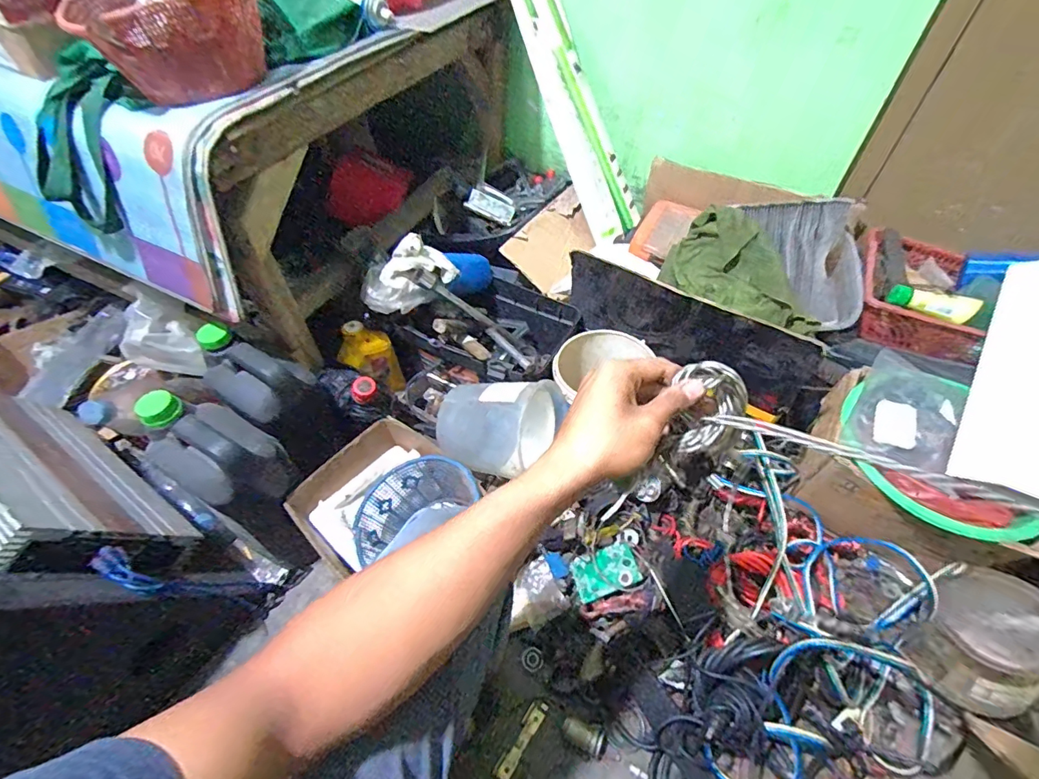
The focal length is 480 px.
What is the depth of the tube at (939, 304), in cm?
75.0
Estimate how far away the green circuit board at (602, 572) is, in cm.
76.3
